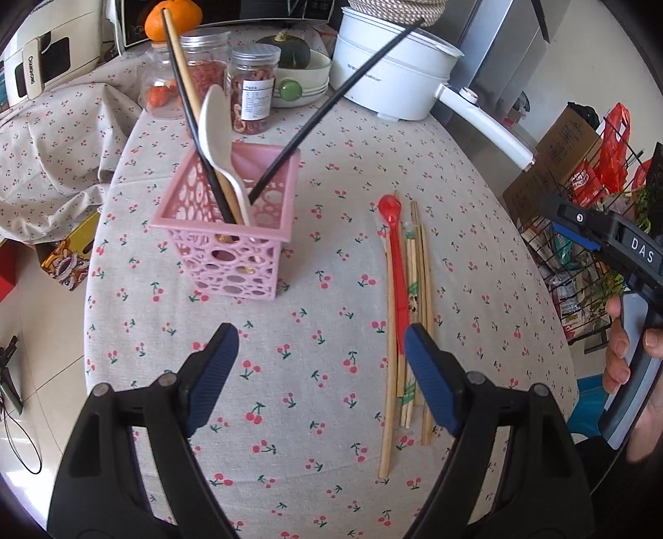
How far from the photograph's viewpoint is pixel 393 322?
215 mm

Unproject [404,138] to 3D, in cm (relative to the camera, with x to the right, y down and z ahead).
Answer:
(14.3, -20.9, 38.3)

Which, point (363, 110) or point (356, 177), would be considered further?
point (363, 110)

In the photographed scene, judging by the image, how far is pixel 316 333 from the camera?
203 mm

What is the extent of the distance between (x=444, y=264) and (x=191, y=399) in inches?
10.77

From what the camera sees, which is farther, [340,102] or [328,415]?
[340,102]

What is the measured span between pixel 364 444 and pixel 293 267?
0.540 ft

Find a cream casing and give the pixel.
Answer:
[25, 70]

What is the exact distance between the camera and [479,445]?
0.042 m

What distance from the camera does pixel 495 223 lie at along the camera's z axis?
32.9 cm

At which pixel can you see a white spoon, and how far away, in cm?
(217, 132), 13.0 cm

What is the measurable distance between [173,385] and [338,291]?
0.567ft

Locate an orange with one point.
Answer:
(177,17)

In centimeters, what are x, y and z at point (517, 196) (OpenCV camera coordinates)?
(88.5, -28.8, 86.4)

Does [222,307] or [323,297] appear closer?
[222,307]

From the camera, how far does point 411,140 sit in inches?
15.13

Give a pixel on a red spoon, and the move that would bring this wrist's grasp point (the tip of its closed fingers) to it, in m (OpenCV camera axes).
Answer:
(396,265), offset (0.076, -0.030, 0.115)

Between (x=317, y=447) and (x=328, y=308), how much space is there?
0.117 meters

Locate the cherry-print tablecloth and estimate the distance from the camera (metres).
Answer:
(331, 394), 0.180 metres

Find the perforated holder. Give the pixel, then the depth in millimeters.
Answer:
(226, 232), 119 millimeters

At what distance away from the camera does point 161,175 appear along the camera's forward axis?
0.243m

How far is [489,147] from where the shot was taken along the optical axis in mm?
1209

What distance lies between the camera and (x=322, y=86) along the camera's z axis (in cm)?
33.7
